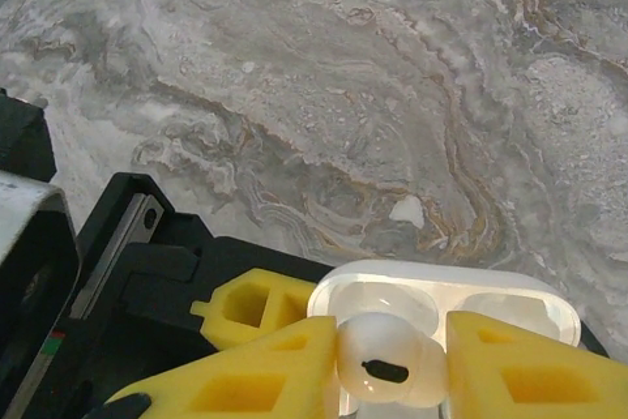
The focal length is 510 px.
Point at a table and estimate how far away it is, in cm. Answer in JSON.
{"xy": [491, 29], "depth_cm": 33.6}
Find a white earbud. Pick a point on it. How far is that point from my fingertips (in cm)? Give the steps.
Where the fingertips would meet: at (394, 339), depth ≈ 9.4 cm
White earbud: at (384, 355), depth ≈ 8.7 cm
Forward = object depth - fingertip depth = 8.7 - 9.4 = -0.7 cm
Right of the fingertips ≈ -0.2 cm
Down from the fingertips ≈ 0.0 cm
Total distance = √(forward² + right² + down²) = √((-0.7)² + (-0.2)² + 0.0²) = 0.7 cm
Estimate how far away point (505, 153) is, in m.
0.294
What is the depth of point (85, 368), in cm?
11.5
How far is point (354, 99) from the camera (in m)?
0.344
